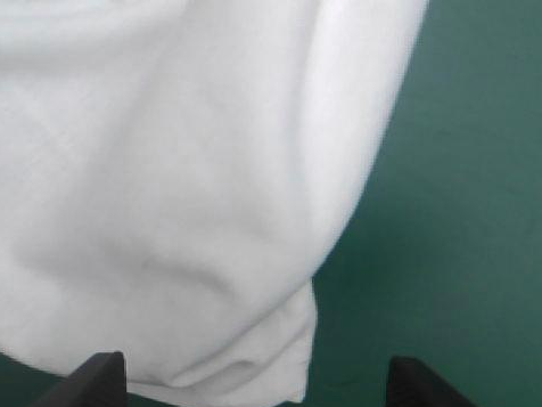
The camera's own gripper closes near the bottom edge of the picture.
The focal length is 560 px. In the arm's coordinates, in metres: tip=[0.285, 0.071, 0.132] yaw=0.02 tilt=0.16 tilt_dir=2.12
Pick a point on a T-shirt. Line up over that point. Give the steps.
T-shirt: at (113, 172)
Spot straight below the gripper: (266, 321)
Error right in the picture ≈ -0.047 m
Error up in the picture ≈ 0.042 m
Picture right, in the arm's axes = (cos(yaw), sin(yaw)) = (cos(0.02), sin(0.02)) = (1.000, 0.020)
Picture up, in the arm's axes = (-sin(yaw), cos(yaw)) = (-0.020, 1.000)
Move = error right · picture right + error up · picture up = -0.047 · (1.000, 0.020) + 0.042 · (-0.020, 1.000) = (-0.048, 0.041) m
Goal = tip + move = (0.285, 0.071) + (-0.048, 0.041) = (0.237, 0.112) m
Length of the move = √((-0.048)² + 0.041²) = 0.063 m
Lined up already (within 0.02 m)? 0.063 ≥ 0.02, so no
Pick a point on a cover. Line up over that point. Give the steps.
Cover: at (194, 194)
Spot straight below the gripper: (266, 321)
Error right in the picture ≈ -0.023 m
Error up in the picture ≈ 0.037 m
Picture right, in the arm's axes = (cos(yaw), sin(yaw)) = (cos(0.02), sin(0.02)) = (1.000, 0.020)
Picture up, in the arm's axes = (-sin(yaw), cos(yaw)) = (-0.020, 1.000)
Move = error right · picture right + error up · picture up = -0.023 · (1.000, 0.020) + 0.037 · (-0.020, 1.000) = (-0.024, 0.037) m
Goal = tip + move = (0.285, 0.071) + (-0.024, 0.037) = (0.261, 0.108) m
Length of the move = √((-0.024)² + 0.037²) = 0.044 m
Lined up already (within 0.02 m)? 0.044 ≥ 0.02, so no
